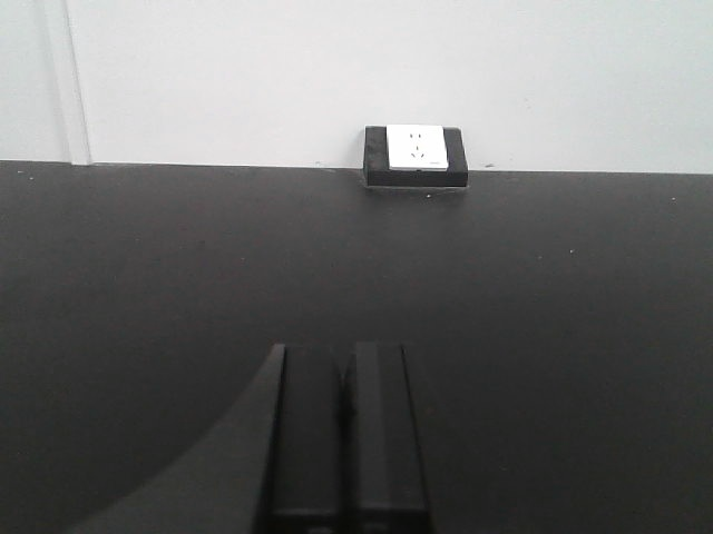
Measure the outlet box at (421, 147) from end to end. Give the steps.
Actual size ≈ 8.4 cm
Endpoints: (388, 147), (445, 147)
Size in the image = 445 - 388 = 57 px
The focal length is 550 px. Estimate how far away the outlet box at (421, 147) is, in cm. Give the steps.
Distance = focal length · actual size / size in the image = 550 · 8.4 / 57 = 81.1 cm
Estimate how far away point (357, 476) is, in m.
0.08
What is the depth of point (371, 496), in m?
0.08
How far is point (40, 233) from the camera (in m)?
0.61
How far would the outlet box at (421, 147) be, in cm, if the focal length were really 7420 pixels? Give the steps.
Distance = focal length · actual size / size in the image = 7420 · 8.4 / 57 = 1093.5 cm
